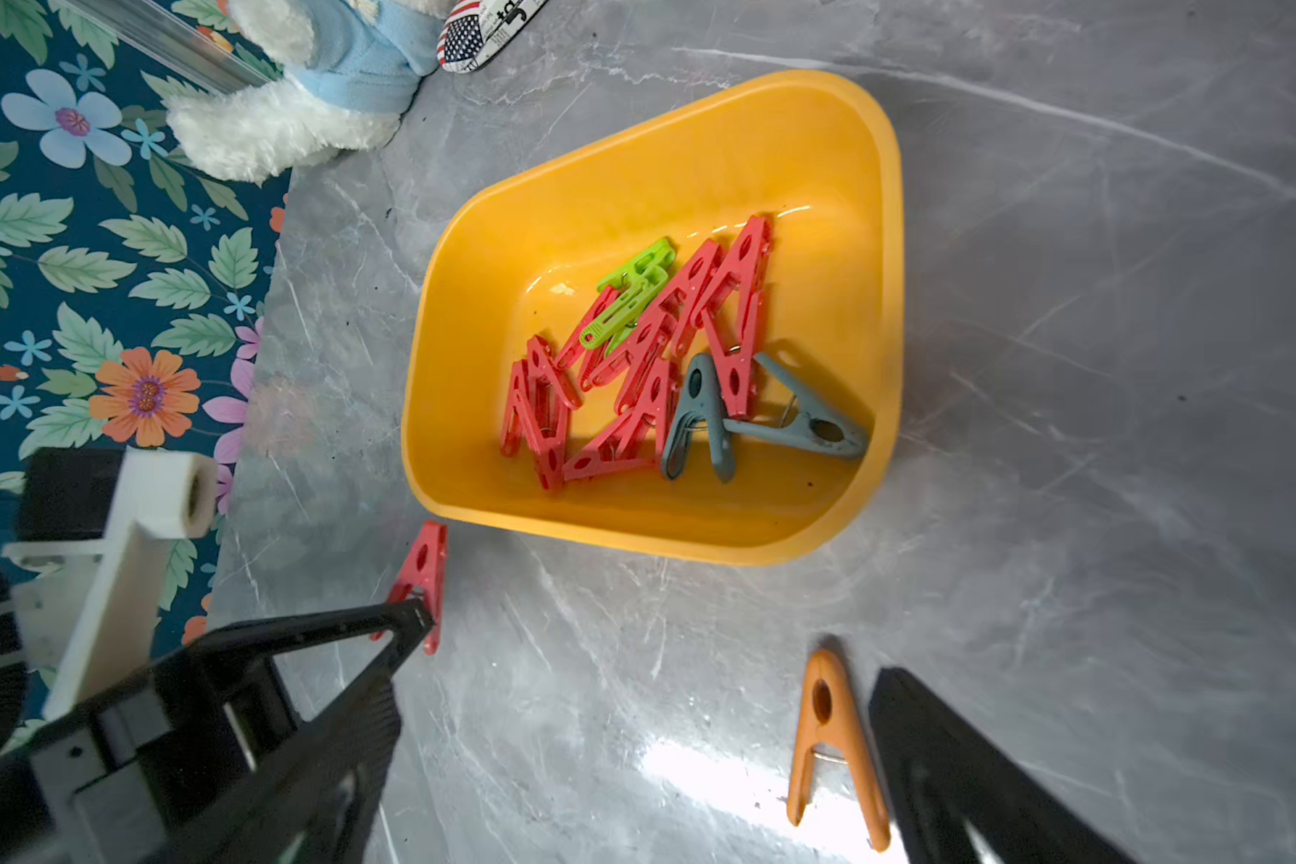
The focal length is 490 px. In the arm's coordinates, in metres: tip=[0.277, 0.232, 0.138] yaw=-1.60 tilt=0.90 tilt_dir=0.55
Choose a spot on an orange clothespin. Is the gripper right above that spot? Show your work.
Orange clothespin: pixel (830, 723)
Where the gripper would land: (805, 621)
Error right in the image ≈ 0.010 m
Error up in the image ≈ -0.031 m
Image right, in the arm's axes = (cos(yaw), sin(yaw)) = (cos(-1.60), sin(-1.60)) = (-0.029, -1.000)
Image up, in the arm's axes = (-sin(yaw), cos(yaw)) = (1.000, -0.029)
Move = error right * image right + error up * image up = 0.010 * (-0.029, -1.000) + (-0.031) * (1.000, -0.029) = (-0.031, -0.009) m
Target = tip + move = (0.277, 0.232) + (-0.031, -0.009) = (0.246, 0.223) m
Length of the move = sqrt((-0.031)^2 + (-0.009)^2) = 0.032 m
Lined up (within 0.02 m)? 0.032 >= 0.02, so no
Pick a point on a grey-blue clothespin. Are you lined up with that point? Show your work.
Grey-blue clothespin: pixel (820, 430)
Where the gripper would land: (805, 621)
Error right in the image ≈ 0.015 m
Error up in the image ≈ 0.071 m
Image right, in the arm's axes = (cos(yaw), sin(yaw)) = (cos(-1.60), sin(-1.60)) = (-0.029, -1.000)
Image up, in the arm's axes = (-sin(yaw), cos(yaw)) = (1.000, -0.029)
Move = error right * image right + error up * image up = 0.015 * (-0.029, -1.000) + 0.071 * (1.000, -0.029) = (0.071, -0.017) m
Target = tip + move = (0.277, 0.232) + (0.071, -0.017) = (0.348, 0.215) m
Length of the move = sqrt(0.071^2 + (-0.017)^2) = 0.073 m
Lined up (within 0.02 m)? 0.073 >= 0.02, so no
